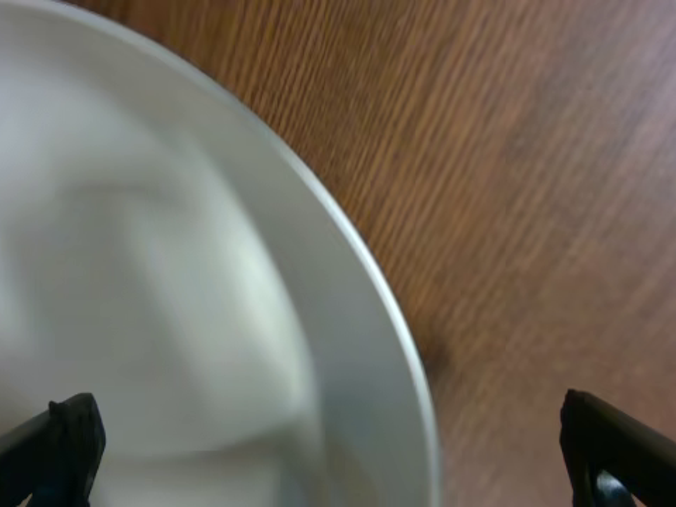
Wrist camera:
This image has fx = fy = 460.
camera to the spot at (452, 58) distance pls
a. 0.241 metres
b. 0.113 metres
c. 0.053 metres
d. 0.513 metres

b

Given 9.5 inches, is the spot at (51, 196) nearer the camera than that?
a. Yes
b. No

a

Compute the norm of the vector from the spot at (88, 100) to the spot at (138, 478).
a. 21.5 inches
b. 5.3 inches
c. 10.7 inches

b

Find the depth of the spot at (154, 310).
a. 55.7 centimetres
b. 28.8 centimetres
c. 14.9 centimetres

c

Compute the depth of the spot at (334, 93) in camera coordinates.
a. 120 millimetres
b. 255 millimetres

a

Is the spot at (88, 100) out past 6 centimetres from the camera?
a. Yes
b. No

a

